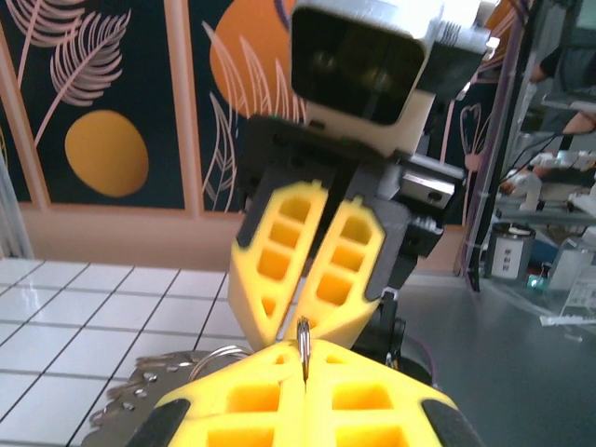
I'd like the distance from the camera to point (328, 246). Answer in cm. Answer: 13.2 cm
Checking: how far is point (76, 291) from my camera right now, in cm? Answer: 70.0 cm
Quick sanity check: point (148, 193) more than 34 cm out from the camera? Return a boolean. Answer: true
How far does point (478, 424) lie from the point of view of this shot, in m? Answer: 0.469 m
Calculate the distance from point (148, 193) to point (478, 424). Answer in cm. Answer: 71.8 cm
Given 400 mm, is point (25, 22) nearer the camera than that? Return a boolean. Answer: false
